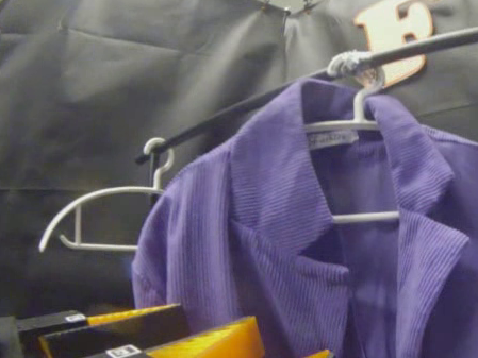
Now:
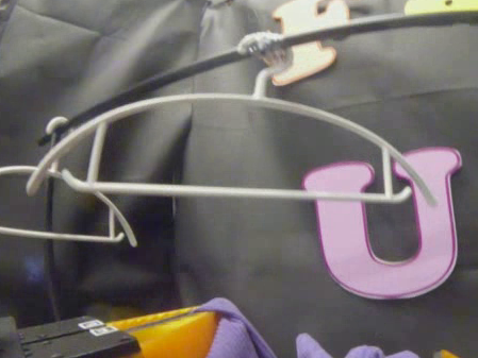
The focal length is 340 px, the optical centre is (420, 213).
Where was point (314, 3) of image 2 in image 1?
[394, 8]
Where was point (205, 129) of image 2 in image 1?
hidden
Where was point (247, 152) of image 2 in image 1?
hidden
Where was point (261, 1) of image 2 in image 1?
[340, 8]
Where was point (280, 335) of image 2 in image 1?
hidden
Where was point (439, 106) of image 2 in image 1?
out of view
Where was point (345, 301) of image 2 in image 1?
hidden
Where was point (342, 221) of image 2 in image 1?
hidden
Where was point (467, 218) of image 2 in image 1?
out of view
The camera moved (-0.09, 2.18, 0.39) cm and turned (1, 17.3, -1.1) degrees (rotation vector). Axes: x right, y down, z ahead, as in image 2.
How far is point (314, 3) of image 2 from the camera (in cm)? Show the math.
Match in image 1: (394, 8)
Lens distortion: too large to triangulate
Depth ≈ 69.1 cm
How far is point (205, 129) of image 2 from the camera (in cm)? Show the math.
Match in image 1: hidden, so can't triangulate
Depth ≈ 61.0 cm
